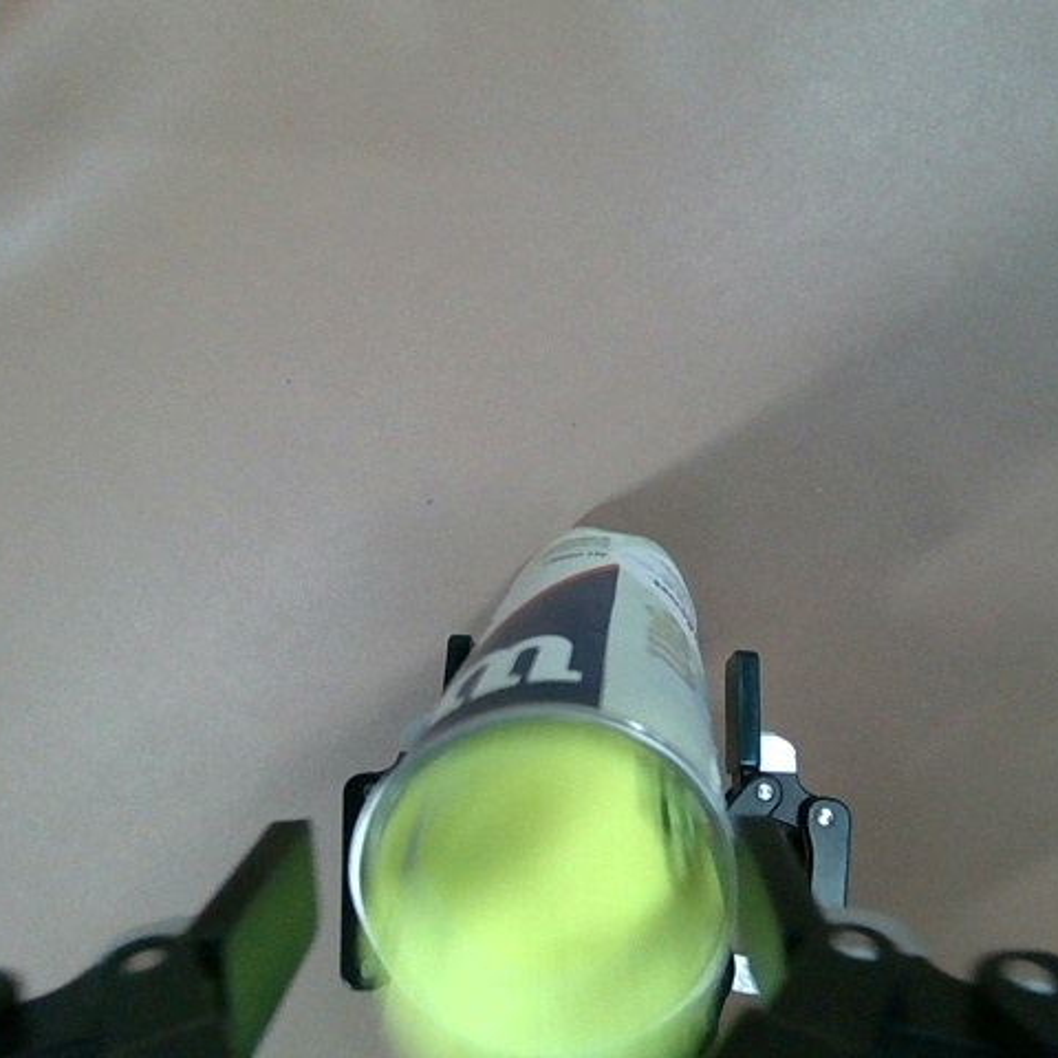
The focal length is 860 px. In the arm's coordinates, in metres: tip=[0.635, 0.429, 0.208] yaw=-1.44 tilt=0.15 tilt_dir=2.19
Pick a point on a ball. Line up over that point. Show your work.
Ball: at (543, 884)
Where the gripper would land: (524, 843)
Error right in the image ≈ 0.005 m
Error up in the image ≈ -0.001 m
Image right, in the arm's axes = (cos(yaw), sin(yaw)) = (cos(-1.44), sin(-1.44)) = (0.130, -0.991)
Image up, in the arm's axes = (-sin(yaw), cos(yaw)) = (0.991, 0.130)
Move = error right × image right + error up × image up = 0.005 × (0.130, -0.991) + (-0.001) × (0.991, 0.130) = (0.000, -0.005) m
New position = tip + move = (0.635, 0.429) + (0.000, -0.005) = (0.635, 0.424) m
Length of the move = √(0.000² + (-0.005)²) = 0.005 m
Lined up to begin with (within 0.02 m)? 0.005 < 0.02, so yes
